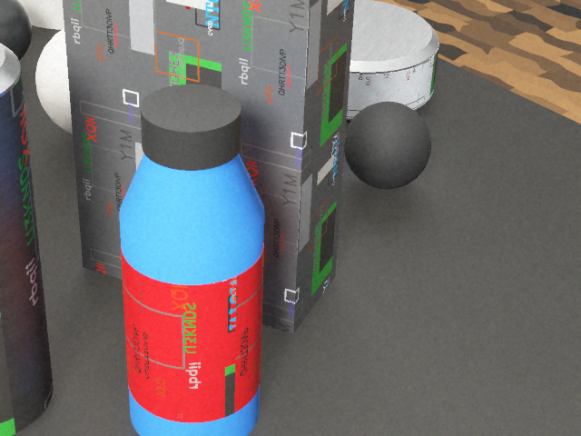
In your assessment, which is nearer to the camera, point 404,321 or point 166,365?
point 166,365

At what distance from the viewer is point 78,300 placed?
0.466 meters

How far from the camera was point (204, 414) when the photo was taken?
387 millimetres

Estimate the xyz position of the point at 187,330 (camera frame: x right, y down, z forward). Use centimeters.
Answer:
(-3.2, 3.5, 36.7)

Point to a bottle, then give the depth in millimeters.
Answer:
[192, 269], 354 millimeters

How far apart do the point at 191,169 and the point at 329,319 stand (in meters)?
0.137

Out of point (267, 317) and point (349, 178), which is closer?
point (267, 317)

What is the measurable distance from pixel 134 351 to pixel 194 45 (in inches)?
4.19

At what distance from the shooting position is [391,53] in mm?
584

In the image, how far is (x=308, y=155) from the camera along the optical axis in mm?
414

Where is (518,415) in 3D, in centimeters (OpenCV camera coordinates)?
(8.2, 7.1, 41.9)

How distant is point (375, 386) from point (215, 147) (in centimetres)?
13.1

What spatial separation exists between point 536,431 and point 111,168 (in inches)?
7.29

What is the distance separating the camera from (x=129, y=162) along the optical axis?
17.44 inches

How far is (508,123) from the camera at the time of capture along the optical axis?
0.601 m

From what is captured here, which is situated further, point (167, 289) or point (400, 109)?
point (400, 109)

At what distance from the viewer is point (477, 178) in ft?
1.818

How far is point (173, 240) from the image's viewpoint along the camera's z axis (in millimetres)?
350
